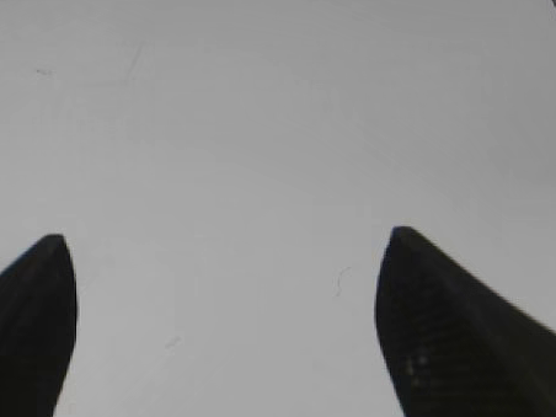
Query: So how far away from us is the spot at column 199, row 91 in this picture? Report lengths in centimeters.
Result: 41.9 cm
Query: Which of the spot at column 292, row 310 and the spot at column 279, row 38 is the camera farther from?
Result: the spot at column 279, row 38
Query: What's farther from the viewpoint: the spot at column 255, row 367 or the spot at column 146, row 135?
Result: the spot at column 146, row 135
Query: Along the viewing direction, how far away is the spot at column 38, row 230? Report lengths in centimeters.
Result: 35.1 cm
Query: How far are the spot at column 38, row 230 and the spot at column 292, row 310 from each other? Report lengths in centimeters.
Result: 15.5 cm
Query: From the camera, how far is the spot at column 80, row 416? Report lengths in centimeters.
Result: 30.1 cm
